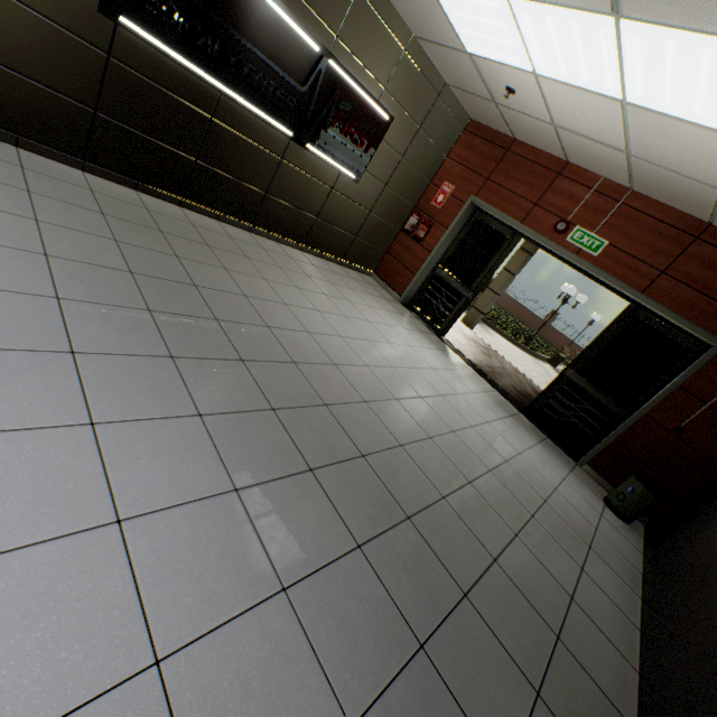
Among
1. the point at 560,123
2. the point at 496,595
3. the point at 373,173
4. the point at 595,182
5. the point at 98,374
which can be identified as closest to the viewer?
the point at 98,374

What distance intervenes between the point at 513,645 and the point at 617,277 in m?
4.85

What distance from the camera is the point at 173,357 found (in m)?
2.25

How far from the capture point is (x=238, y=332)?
2.92m

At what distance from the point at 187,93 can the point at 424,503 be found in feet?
15.3

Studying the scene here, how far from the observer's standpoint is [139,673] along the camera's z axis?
1.08 metres

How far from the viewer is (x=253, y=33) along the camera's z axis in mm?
3779

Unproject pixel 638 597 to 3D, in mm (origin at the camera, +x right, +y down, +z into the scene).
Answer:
(2398, 2052, 3076)

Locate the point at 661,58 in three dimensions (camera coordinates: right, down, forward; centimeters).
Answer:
(221, -218, 261)

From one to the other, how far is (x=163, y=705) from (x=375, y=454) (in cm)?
175

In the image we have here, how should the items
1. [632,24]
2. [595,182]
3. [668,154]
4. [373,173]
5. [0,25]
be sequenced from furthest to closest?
1. [373,173]
2. [595,182]
3. [668,154]
4. [0,25]
5. [632,24]

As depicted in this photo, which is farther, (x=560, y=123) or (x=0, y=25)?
(x=560, y=123)

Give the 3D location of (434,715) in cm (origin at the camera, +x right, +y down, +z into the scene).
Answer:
(30, 143, 144)

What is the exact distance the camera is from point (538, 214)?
5598mm

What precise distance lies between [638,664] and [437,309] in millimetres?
5427

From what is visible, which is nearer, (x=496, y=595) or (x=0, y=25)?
(x=496, y=595)

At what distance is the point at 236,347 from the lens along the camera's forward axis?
2.73 meters

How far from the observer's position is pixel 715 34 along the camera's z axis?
2215 mm

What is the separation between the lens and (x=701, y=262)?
4.40 metres

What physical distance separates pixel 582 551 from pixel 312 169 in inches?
220

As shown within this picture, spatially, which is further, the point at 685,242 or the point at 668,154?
the point at 685,242

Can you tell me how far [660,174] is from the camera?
4047 millimetres

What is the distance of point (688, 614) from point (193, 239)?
5474 mm
